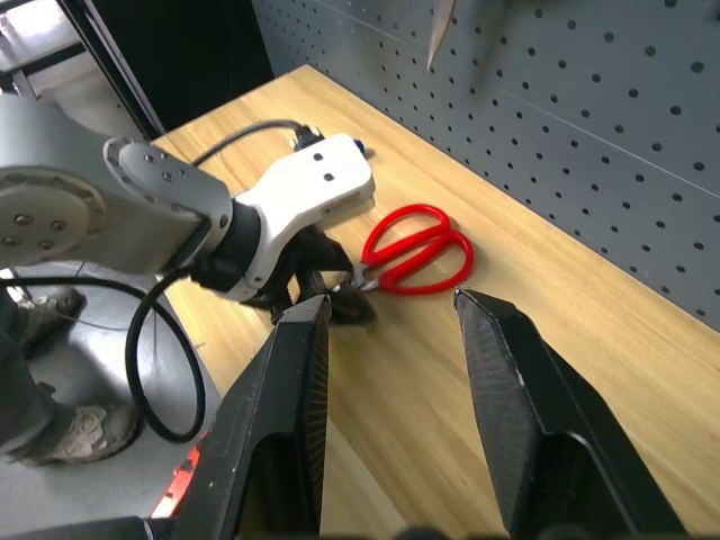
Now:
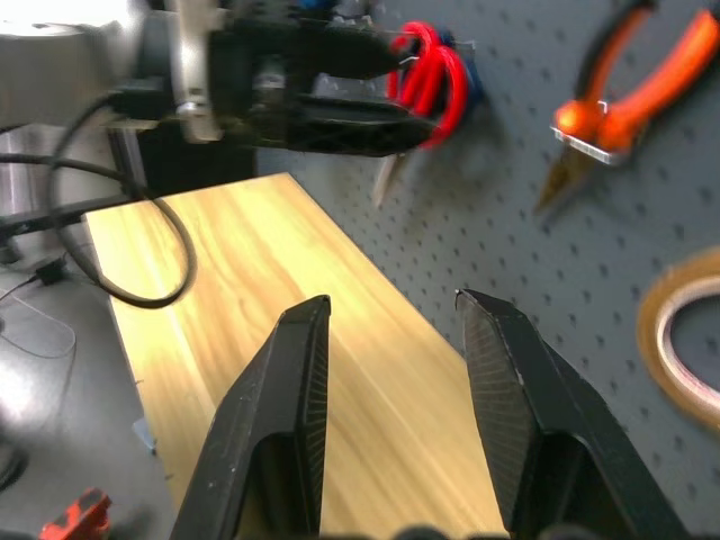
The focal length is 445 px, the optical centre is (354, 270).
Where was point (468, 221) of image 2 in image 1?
[567, 44]
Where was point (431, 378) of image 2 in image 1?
[539, 266]
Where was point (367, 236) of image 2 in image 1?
[420, 113]
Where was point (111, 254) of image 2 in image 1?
hidden
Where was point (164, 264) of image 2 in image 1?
hidden
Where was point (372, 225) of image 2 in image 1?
[425, 96]
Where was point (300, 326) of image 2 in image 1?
on the gripper
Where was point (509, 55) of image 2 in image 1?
out of view
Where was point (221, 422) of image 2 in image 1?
on the gripper
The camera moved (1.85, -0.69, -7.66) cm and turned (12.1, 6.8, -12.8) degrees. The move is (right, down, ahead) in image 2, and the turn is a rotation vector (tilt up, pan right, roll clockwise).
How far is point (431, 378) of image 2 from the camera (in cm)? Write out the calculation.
Match in image 1: (539, 266)
Lens distortion: small
Without the rotation = (539, 266) rotated by (-12.1, -6.8, 12.8) degrees = (470, 394)
Parallax in x = 470 − 431 = 39 px
Pixels from centre = 470 − 354 = 116 px
Depth = (focal length × move right − pixels from centre × move ahead) / parallax = (445 × 1.85 − 116 × (-7.66)) / 39 = (823.25 − (-888.56)) / 39 = 1711.81 / 39 = 43.9 cm
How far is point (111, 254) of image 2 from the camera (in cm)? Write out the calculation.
Match in image 1: hidden, so can't triangulate
Estimated depth ≈ 50.8 cm
